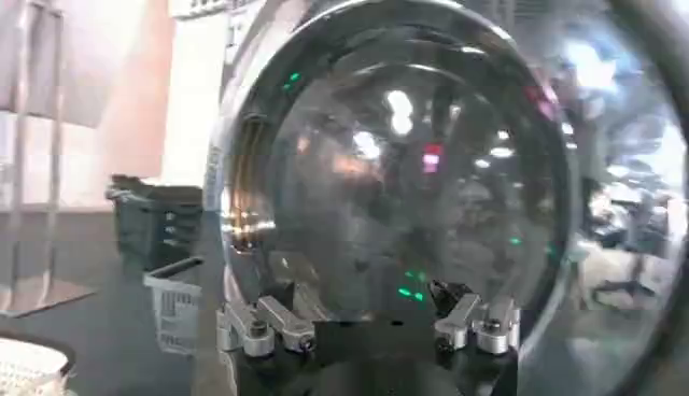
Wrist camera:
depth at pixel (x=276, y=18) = 47.1 centimeters.
